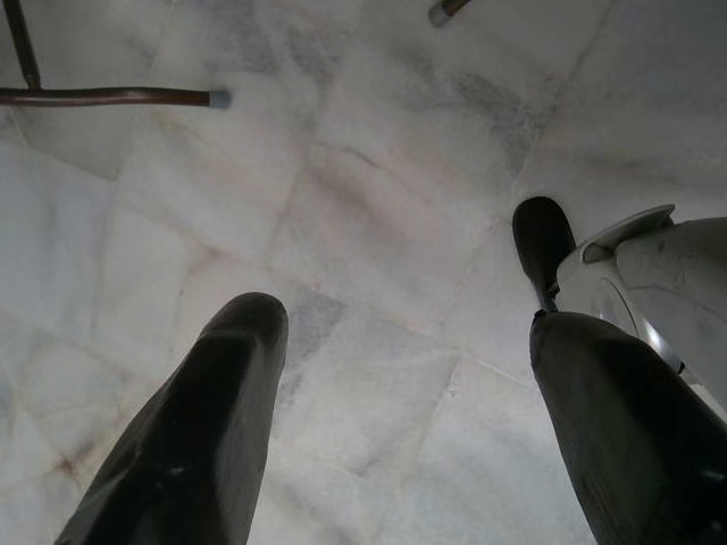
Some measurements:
Estimate how far from the lens the point at (518,66) is. Measure in cm. Round it.
59
closest to cam between the point at (140,246) and the point at (350,26)?
point at (350,26)
What is the depth value of the point at (232,136) in cm? Round it.
69
What's the as-the-crow-flies distance from the point at (350,26) to the point at (518,66) in cm? Round it.
23
Check: the point at (337,73) nearer than 27 cm to camera? Return a boolean.
False
What's the range from the camera to the point at (461,411) in cm? Round it.
67
Work out how far the point at (461,411) is from the point at (140,246). Measure in cm. Round it.
57
